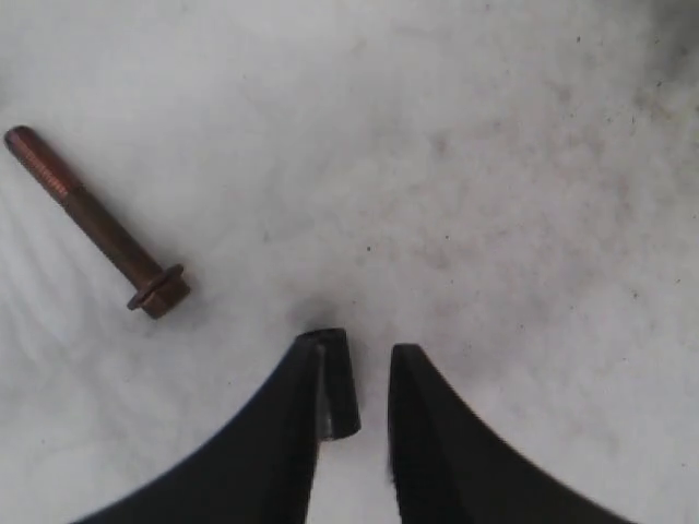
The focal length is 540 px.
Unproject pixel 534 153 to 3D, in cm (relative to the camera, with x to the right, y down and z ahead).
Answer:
(7.4, -3.4, 21.7)

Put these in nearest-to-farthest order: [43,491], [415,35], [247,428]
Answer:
[247,428], [43,491], [415,35]

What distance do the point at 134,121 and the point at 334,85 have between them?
0.071 metres

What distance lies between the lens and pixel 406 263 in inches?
7.89

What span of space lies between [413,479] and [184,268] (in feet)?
0.381

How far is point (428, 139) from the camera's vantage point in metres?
0.206

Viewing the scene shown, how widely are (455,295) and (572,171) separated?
2.82 inches

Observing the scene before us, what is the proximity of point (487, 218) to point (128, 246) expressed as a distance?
0.129 m

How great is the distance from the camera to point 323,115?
19.7 centimetres

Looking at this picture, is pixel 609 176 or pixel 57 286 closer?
pixel 57 286

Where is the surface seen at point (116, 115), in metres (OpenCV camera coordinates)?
(-0.078, -0.041, 0.181)

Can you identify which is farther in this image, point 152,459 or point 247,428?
point 152,459

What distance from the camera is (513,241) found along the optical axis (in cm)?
21.1

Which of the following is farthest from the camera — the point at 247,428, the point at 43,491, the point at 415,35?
the point at 415,35

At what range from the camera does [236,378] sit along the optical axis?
183mm

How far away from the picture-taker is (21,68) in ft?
0.574

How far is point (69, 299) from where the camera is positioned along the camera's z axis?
17.3 cm

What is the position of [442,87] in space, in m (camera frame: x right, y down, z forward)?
(0.036, -0.058, 0.209)

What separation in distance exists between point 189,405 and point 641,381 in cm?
17.6

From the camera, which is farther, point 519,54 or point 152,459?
point 519,54

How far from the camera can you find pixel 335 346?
18.3 cm

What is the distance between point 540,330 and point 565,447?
46mm

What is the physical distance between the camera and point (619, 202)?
224mm
